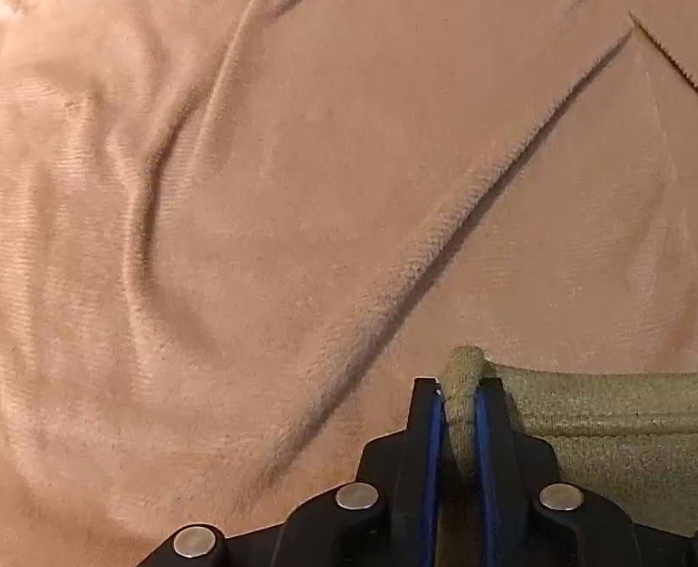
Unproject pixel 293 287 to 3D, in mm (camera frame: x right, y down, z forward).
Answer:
(-15, 1, 144)

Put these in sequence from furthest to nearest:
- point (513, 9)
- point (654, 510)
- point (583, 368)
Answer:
point (513, 9)
point (583, 368)
point (654, 510)

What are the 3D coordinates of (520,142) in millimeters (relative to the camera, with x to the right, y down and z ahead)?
(52, -43, 152)

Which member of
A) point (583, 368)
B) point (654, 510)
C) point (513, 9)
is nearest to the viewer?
point (654, 510)

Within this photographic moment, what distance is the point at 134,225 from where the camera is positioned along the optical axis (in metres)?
0.160

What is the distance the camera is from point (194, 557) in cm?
6.7

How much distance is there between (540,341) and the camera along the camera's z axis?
0.129 metres

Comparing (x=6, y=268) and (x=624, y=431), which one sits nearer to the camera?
(x=624, y=431)

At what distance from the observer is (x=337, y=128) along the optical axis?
0.164 metres

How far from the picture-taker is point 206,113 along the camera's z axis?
0.175 metres

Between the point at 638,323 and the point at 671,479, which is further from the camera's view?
the point at 638,323

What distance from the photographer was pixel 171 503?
0.123m

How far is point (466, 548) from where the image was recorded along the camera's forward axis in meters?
0.102

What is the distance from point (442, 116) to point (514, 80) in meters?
0.030

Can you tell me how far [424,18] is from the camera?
179 mm

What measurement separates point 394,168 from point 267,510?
0.102m

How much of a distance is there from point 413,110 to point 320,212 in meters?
0.046

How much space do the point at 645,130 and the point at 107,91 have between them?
20.2cm

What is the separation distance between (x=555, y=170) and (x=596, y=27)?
72mm

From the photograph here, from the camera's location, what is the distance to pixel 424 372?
0.130 metres

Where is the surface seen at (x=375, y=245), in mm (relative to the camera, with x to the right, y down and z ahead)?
(7, -10, 145)
